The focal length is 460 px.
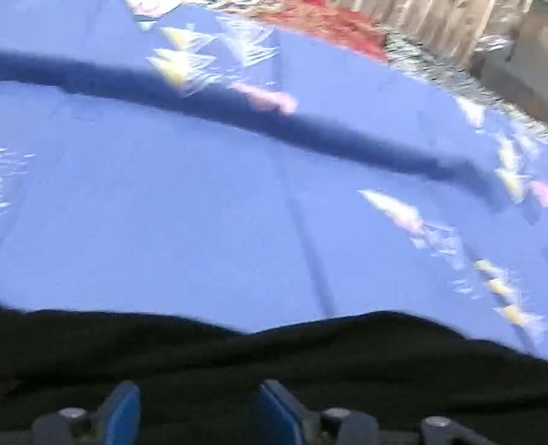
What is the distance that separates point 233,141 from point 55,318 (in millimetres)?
373

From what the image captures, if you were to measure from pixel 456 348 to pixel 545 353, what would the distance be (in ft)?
0.705

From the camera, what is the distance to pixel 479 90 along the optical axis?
3.162 ft

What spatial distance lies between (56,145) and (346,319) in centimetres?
31.1

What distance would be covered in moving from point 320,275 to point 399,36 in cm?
82.3

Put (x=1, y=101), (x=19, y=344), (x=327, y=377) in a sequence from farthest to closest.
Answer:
1. (x=1, y=101)
2. (x=327, y=377)
3. (x=19, y=344)

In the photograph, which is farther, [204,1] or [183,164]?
[204,1]

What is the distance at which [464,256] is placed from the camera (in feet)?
1.824

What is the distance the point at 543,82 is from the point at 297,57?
956 mm

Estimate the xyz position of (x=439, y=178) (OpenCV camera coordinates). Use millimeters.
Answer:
(268, -76, 703)

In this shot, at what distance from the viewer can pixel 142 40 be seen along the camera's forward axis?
0.549m

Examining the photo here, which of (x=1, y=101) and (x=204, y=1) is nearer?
(x=1, y=101)

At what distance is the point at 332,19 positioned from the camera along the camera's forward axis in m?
0.900

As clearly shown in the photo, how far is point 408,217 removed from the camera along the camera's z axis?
1.861ft

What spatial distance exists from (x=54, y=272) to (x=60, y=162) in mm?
146

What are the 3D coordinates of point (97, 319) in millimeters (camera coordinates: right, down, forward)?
(-89, 48, 216)

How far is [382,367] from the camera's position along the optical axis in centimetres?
28.3

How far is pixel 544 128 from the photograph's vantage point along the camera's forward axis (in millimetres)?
969

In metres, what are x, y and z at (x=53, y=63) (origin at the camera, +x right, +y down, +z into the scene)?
(-0.256, -0.203, 0.487)

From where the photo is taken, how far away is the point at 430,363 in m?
0.301

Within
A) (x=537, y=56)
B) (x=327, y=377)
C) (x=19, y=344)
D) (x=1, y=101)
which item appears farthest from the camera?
(x=537, y=56)

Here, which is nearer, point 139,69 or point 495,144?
point 139,69

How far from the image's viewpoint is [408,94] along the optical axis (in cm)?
73.7
